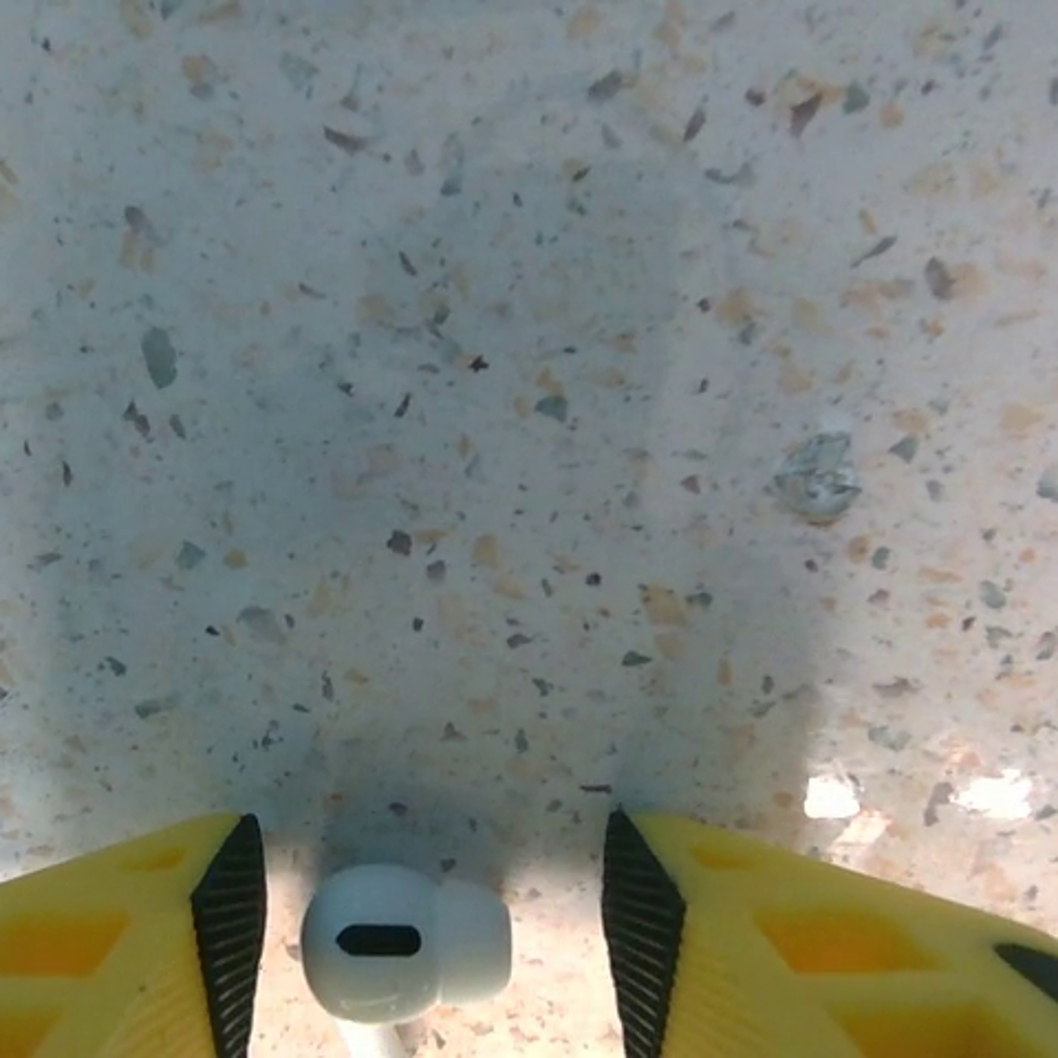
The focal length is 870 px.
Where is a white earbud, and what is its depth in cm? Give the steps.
Position in the image: (400, 944)
Edge pixels: (315, 996), (483, 891)
Size in the image = √((483 - 315)² + (996 - 891)²) = 198 px
True size ≈ 2.0 cm
Depth = focal length · true size / size in the image = 870 · 2.0 / 198 = 8.8 cm
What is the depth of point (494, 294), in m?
0.079
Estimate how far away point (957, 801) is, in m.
0.087
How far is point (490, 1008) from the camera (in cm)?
9.9
